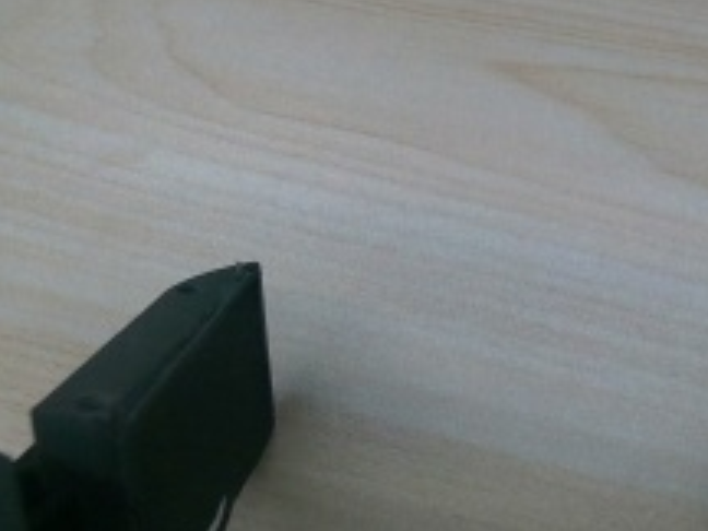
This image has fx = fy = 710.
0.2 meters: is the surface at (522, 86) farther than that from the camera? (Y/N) N
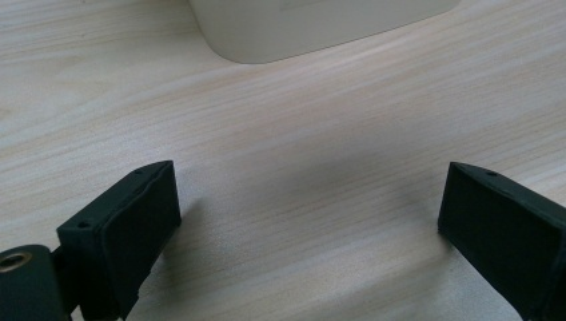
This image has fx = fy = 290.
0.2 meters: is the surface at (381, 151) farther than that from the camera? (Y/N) N
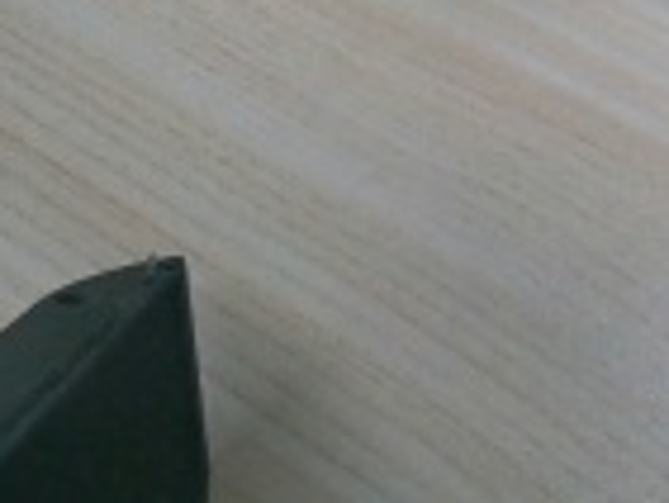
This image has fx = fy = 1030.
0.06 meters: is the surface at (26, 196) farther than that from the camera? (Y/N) Y
